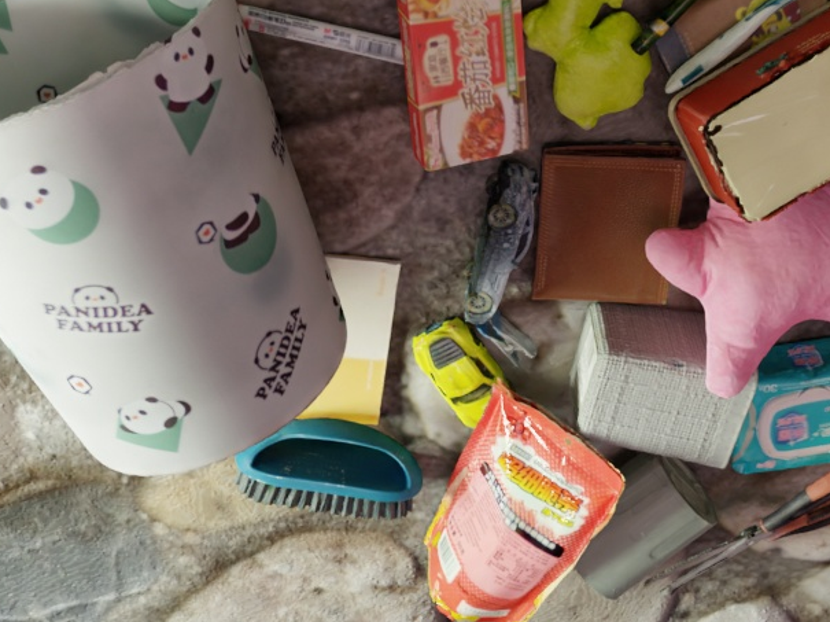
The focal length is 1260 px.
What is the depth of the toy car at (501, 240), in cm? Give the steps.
Edges: (520, 159), (483, 323)
Actual size across the line of sight ≈ 11.7 cm
Size in pixels = sqrt((520 - 483)^2 + (323 - 159)^2) = 168 px
Distance = focal length * actual size / size in pixels = 1260 * 11.7 / 168 = 87.8 cm
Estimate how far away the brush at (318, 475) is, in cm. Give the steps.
Edges: (236, 455), (422, 481)
Actual size across the line of sight ≈ 14.3 cm
Size in pixels = sqrt((422 - 236)^2 + (481 - 455)^2) = 188 px
Distance = focal length * actual size / size in pixels = 1260 * 14.3 / 188 = 95.8 cm
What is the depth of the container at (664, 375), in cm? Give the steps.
Edges: (574, 385), (754, 385)
Actual size across the line of sight ≈ 13.2 cm
Size in pixels = 754 - 574 = 180 px
Distance = focal length * actual size / size in pixels = 1260 * 13.2 / 180 = 92.4 cm
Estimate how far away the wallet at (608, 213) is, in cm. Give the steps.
Edges: (608, 143), (608, 302)
Actual size across the line of sight ≈ 11.2 cm
Size in pixels = 302 - 143 = 159 px
Distance = focal length * actual size / size in pixels = 1260 * 11.2 / 159 = 88.8 cm
